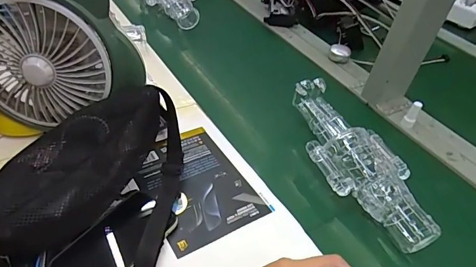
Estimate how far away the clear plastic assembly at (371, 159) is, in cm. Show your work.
Edges: (293, 96), (437, 240)
True size ≈ 30.1 cm
Size in the image = √((437 - 293)² + (240 - 96)²) = 204 px
Focal length ≈ 370 px
Depth = focal length · true size / size in the image = 370 · 30.1 / 204 = 54.6 cm
